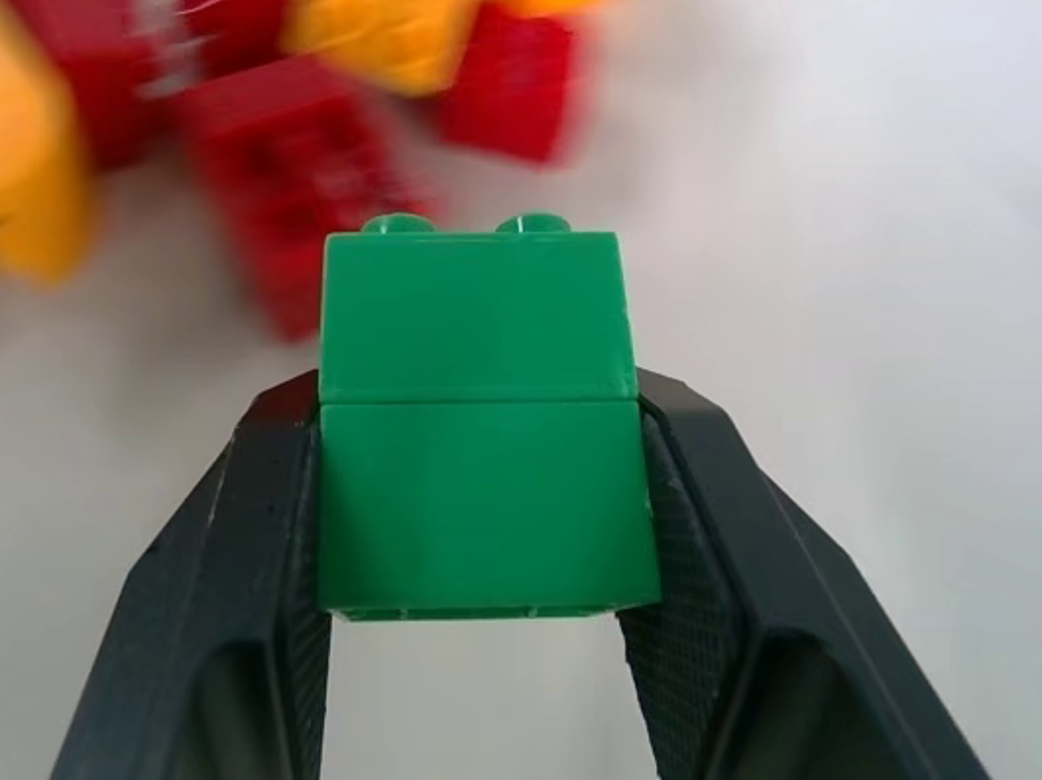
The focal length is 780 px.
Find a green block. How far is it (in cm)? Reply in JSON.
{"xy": [476, 435], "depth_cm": 7.7}
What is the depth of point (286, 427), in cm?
7.7
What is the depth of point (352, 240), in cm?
8.6
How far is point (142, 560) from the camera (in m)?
0.064
